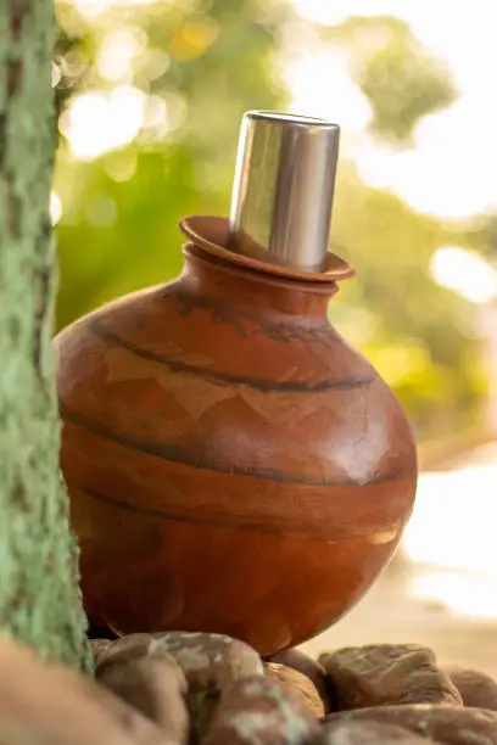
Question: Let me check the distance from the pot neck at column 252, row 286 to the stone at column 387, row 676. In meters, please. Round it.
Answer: 0.3 m

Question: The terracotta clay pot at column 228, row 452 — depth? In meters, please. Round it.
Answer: 1.3 m

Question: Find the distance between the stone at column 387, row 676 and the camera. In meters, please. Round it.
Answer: 1.4 m

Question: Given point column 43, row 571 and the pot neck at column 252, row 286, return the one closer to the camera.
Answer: point column 43, row 571

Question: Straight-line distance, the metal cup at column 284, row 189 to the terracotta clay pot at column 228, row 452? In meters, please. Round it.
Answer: 0.2 m

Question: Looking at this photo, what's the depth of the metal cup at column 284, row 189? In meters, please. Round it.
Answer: 1.4 m

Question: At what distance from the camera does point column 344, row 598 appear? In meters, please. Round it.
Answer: 1.4 m

